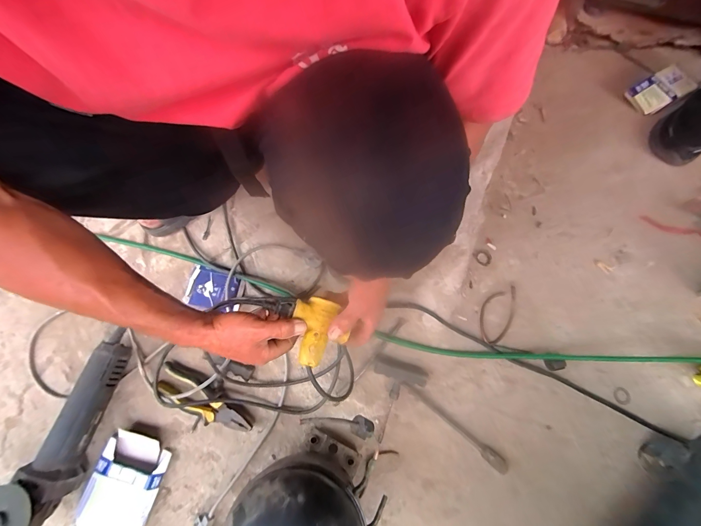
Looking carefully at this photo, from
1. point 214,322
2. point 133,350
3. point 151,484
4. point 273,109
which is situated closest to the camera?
point 273,109

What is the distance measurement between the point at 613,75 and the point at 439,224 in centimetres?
102.8

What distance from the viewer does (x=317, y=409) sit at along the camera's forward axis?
1.769ft

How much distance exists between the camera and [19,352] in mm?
566

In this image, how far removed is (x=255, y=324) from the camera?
368 millimetres

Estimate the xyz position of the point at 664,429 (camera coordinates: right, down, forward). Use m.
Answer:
(0.548, 0.291, 0.528)

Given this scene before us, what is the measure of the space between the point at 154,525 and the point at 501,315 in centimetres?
70.2

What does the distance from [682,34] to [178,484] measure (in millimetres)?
1524

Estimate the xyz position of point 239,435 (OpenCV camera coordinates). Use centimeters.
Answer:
(-19.4, 30.2, 52.9)

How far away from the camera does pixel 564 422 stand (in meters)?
0.53

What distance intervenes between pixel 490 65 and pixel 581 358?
526 mm

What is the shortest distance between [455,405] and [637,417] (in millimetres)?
320

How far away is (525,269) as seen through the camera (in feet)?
2.06

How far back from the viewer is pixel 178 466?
1.681 ft

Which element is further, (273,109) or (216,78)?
(273,109)

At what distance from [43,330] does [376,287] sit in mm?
654

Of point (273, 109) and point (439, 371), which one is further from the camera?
point (439, 371)

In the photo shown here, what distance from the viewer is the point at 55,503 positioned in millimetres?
450

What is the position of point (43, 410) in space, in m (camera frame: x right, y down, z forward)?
(-0.542, 0.261, 0.535)

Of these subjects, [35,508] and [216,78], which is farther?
[35,508]

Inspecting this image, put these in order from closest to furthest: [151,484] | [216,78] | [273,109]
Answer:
[216,78]
[273,109]
[151,484]

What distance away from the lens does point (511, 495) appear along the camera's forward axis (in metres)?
0.49

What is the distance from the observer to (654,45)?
846 millimetres
